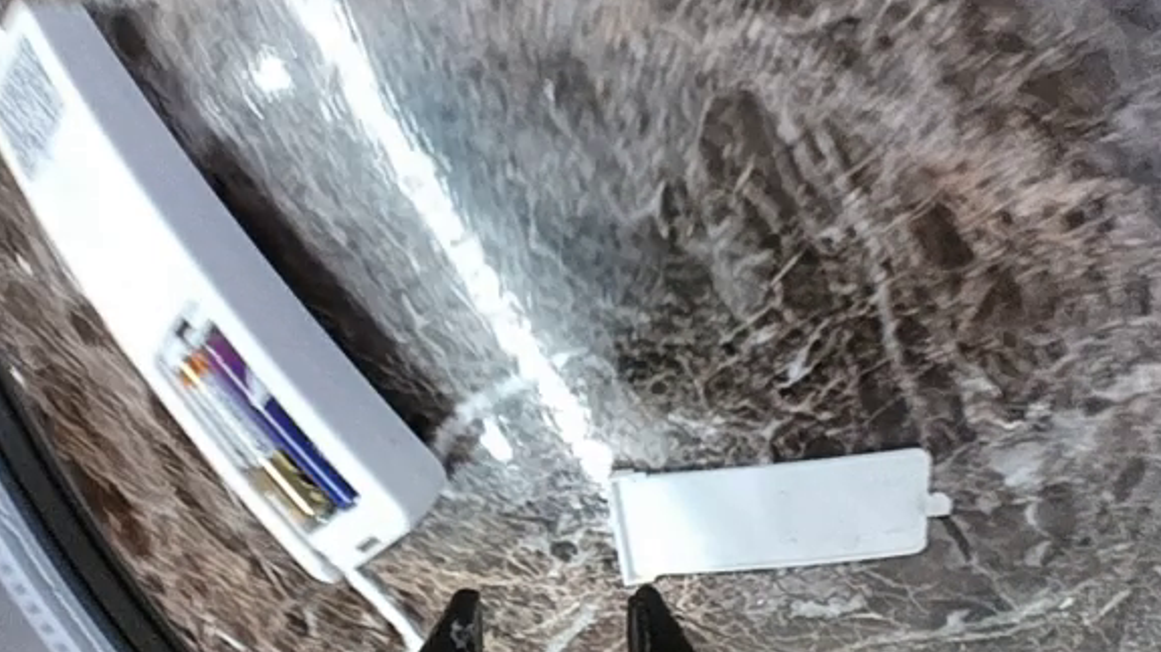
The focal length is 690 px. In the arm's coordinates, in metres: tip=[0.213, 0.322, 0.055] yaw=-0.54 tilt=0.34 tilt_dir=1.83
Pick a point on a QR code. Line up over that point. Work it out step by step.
QR code: at (27, 112)
Where the gripper would land: (604, 491)
Offset right in the image ≈ -0.129 m
Offset up in the image ≈ 0.080 m
Image right, in the arm's axes = (cos(yaw), sin(yaw)) = (cos(-0.54), sin(-0.54)) = (0.858, -0.514)
Image up, in the arm's axes = (-sin(yaw), cos(yaw)) = (0.514, 0.858)
Move = offset right · image right + offset up · image up = -0.129 · (0.858, -0.514) + 0.080 · (0.514, 0.858) = (-0.070, 0.135) m
Target = tip + move = (0.213, 0.322) + (-0.070, 0.135) = (0.143, 0.457) m
Distance to move = √((-0.070)² + 0.135²) = 0.152 m
Lined up already (within 0.02 m)? 0.152 ≥ 0.02, so no
